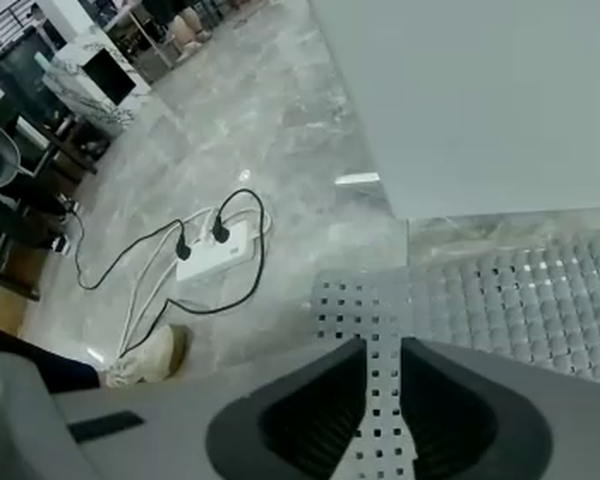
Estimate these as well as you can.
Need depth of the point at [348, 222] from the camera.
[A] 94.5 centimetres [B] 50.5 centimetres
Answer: B
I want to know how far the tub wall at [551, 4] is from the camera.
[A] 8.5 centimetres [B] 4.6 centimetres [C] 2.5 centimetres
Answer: A
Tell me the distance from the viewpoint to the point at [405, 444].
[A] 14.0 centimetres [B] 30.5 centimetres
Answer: B
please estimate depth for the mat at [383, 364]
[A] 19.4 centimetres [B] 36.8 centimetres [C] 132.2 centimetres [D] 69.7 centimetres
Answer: B
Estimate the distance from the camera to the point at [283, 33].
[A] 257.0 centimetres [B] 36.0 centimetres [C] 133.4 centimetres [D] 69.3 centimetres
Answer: C
